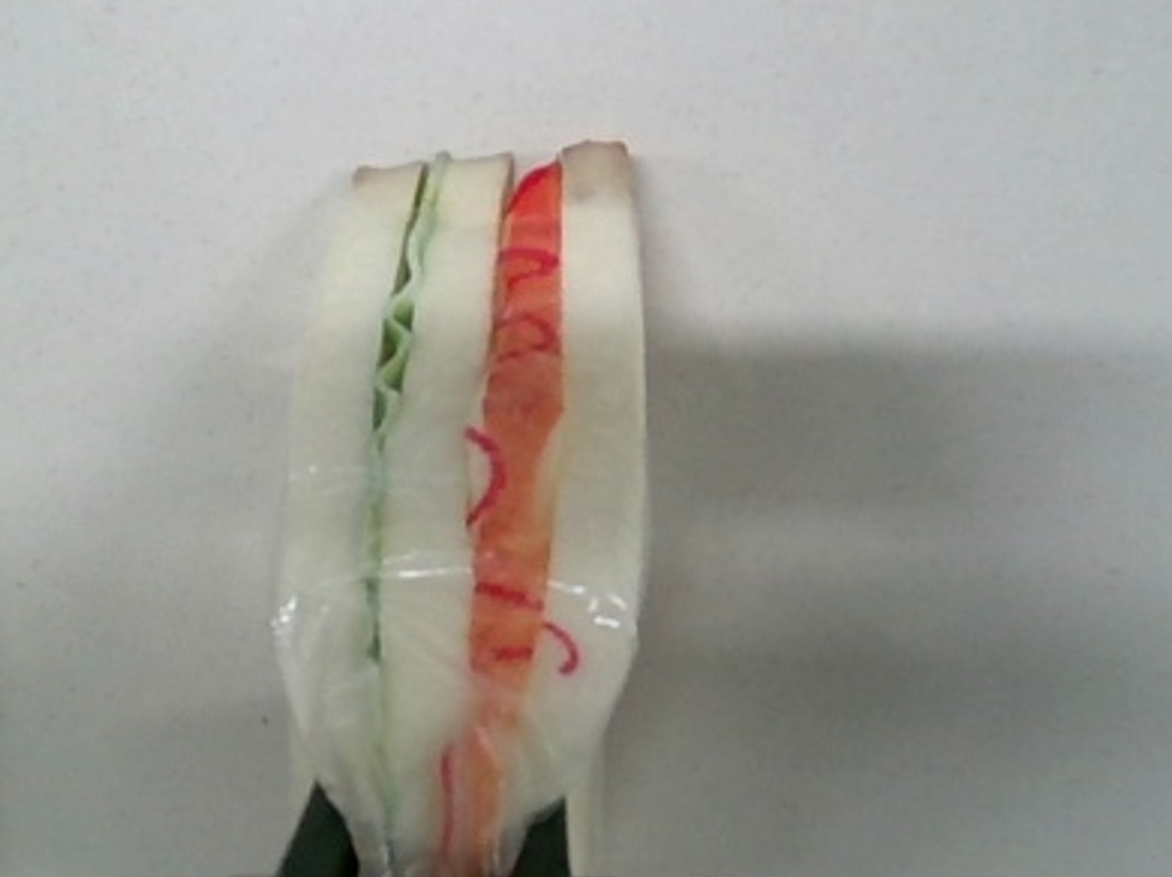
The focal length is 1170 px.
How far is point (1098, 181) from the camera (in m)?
0.194
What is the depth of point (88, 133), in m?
0.199
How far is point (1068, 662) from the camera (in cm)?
21.5
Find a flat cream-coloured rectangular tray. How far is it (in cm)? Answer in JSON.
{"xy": [1068, 319], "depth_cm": 20.0}
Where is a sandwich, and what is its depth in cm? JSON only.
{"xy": [467, 497], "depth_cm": 16.3}
